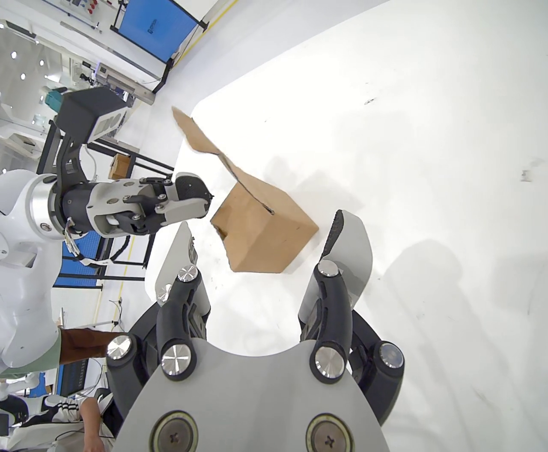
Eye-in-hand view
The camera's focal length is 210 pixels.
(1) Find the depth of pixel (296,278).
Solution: About 25.3 cm
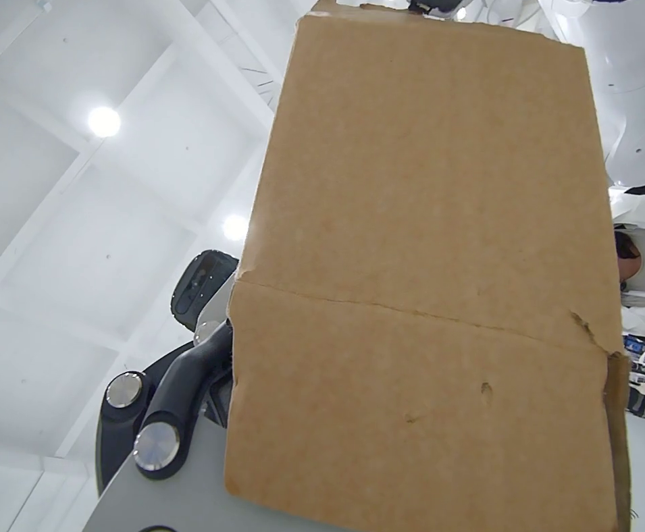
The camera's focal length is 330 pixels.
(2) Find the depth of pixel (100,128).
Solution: About 273.5 cm
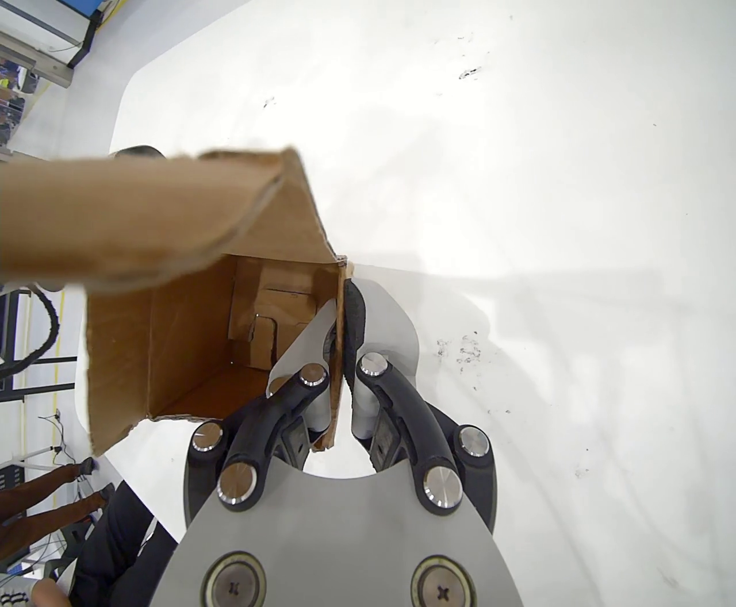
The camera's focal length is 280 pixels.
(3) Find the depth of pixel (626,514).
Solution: About 10.8 cm
